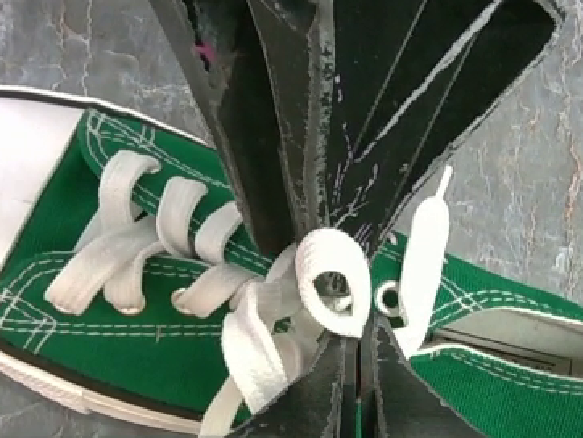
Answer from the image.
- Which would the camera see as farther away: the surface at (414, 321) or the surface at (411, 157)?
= surface at (414, 321)
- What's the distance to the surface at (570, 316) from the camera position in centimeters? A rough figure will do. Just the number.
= 17
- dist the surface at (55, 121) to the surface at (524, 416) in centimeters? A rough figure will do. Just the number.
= 17
